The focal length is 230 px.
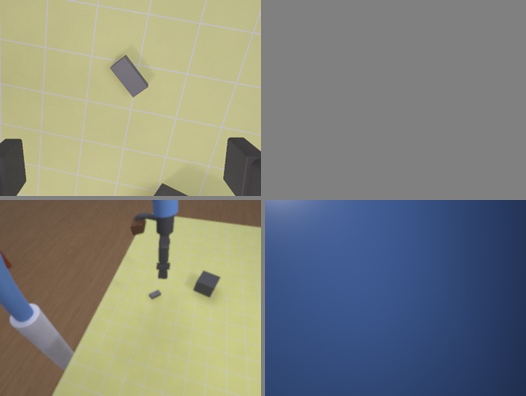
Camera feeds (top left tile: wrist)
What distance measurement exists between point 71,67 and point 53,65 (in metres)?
0.020

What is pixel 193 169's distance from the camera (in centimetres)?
26.9

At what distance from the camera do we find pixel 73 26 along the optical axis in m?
0.230

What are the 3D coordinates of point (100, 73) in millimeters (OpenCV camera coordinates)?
(-31, -26, 243)

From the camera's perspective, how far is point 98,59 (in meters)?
0.238

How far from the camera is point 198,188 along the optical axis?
0.277 metres

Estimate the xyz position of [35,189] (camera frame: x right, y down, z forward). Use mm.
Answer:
(-123, 118, 301)

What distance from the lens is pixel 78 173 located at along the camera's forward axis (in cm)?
28.6

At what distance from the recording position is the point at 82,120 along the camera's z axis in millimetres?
262

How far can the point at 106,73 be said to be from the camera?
24.2 centimetres

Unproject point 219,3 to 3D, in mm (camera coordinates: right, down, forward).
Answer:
(80, -85, 211)

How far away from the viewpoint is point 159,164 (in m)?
0.271

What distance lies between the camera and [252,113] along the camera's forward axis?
9.51 inches
